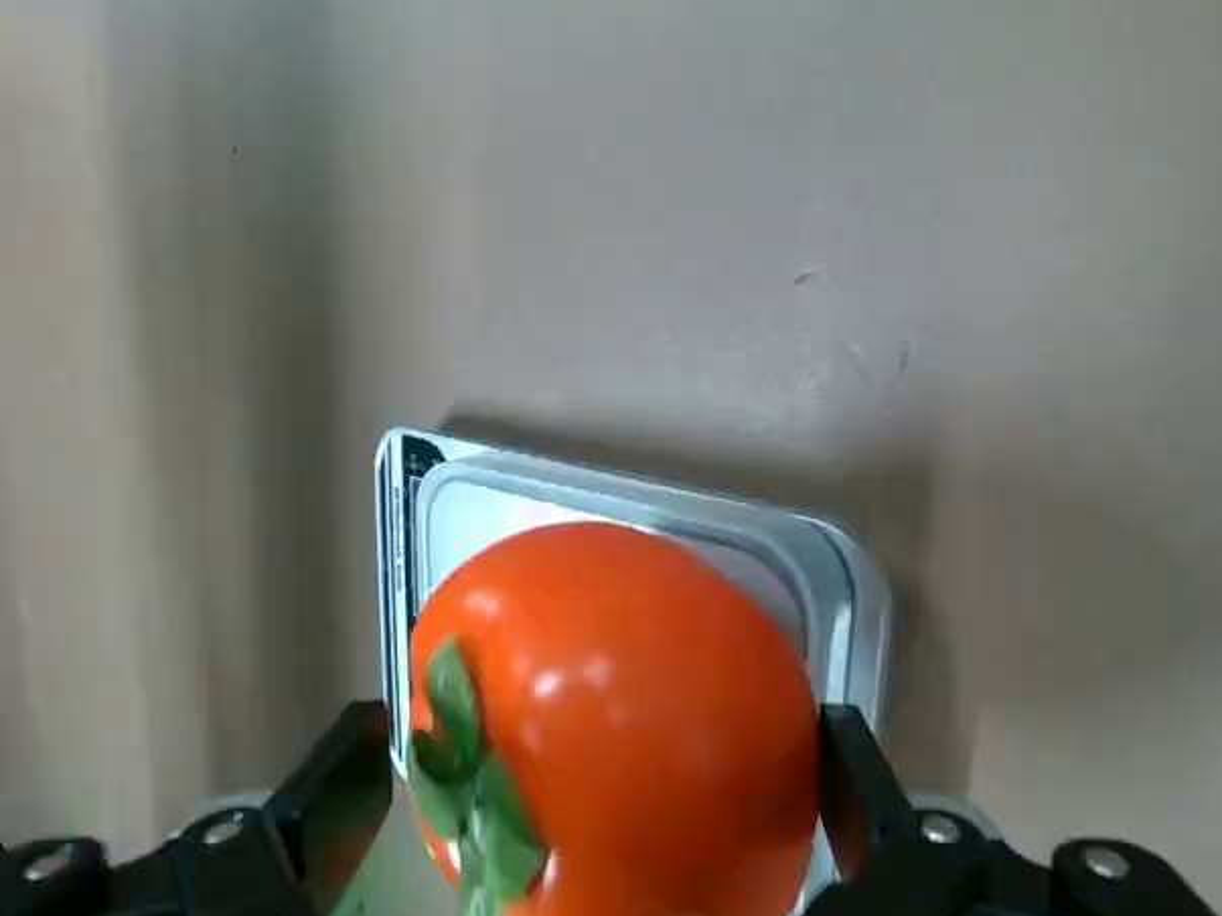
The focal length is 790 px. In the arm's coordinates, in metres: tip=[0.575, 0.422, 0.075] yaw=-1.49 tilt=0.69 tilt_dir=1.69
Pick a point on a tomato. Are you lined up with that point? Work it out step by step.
Tomato: pixel (611, 712)
Where the gripper would land if lowered straight down: (608, 715)
Gap right in the image: about 0.023 m
Gap up in the image: about 0.017 m
Image right, in the arm's axes = (cos(yaw), sin(yaw)) = (cos(-1.49), sin(-1.49)) = (0.081, -0.997)
Image up, in the arm's axes = (-sin(yaw), cos(yaw)) = (0.997, 0.081)
Move = gap right * image right + gap up * image up = 0.023 * (0.081, -0.997) + 0.017 * (0.997, 0.081) = (0.019, -0.022) m
Target = tip + move = (0.575, 0.422) + (0.019, -0.022) = (0.594, 0.400) m
Length of the move = sqrt(0.019^2 + (-0.022)^2) = 0.029 m
Lined up (within 0.02 m)? 0.029 >= 0.02, so no
